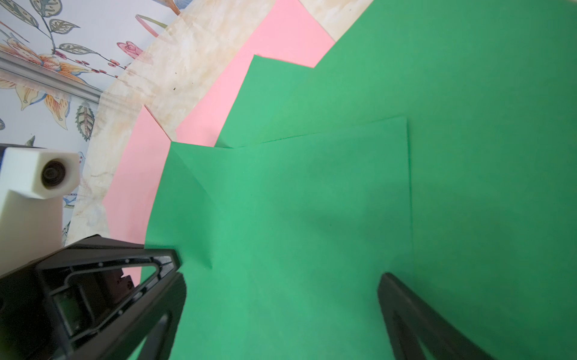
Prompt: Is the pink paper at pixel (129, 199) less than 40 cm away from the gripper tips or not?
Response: yes

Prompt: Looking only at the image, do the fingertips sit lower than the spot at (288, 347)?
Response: no

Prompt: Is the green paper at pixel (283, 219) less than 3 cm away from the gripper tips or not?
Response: no

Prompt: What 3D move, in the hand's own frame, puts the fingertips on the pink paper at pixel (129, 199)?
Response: 23.0 cm to the left, then 8.0 cm down, then 18.8 cm forward

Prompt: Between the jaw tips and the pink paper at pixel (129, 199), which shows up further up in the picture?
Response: the pink paper at pixel (129, 199)

